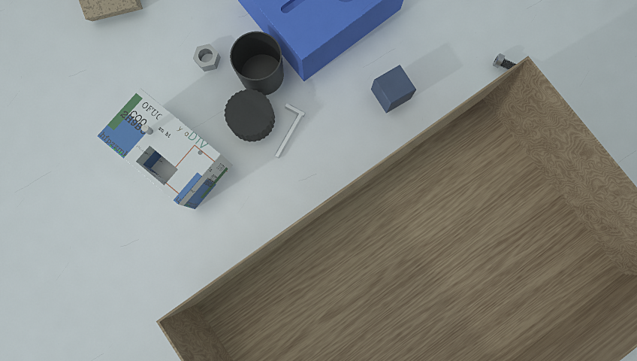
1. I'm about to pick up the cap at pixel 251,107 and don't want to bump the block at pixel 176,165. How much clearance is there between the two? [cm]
2.8
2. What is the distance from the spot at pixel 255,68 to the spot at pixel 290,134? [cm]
9.0
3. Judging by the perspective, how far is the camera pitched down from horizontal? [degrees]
82
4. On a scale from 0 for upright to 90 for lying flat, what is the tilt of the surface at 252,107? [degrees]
90
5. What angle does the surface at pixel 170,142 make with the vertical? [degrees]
90
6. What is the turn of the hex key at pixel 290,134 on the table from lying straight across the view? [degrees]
61
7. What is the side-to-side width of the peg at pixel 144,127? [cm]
0.7
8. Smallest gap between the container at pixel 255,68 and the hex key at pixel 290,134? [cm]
2.1
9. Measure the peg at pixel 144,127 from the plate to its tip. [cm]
1.3
